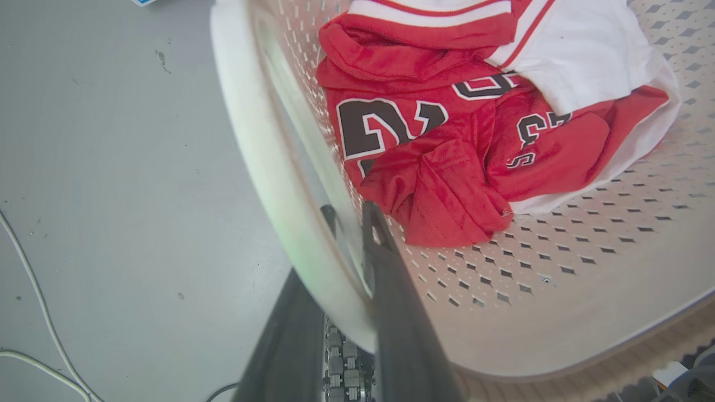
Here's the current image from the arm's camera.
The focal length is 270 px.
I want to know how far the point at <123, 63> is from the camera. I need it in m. 0.44 meters
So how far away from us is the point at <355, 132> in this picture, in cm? 21 centimeters
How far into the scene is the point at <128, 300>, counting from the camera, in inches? 19 inches
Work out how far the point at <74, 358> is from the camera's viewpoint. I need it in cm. 49 centimeters
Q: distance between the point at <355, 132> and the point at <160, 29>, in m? 0.45 meters
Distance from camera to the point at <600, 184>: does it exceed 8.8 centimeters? yep
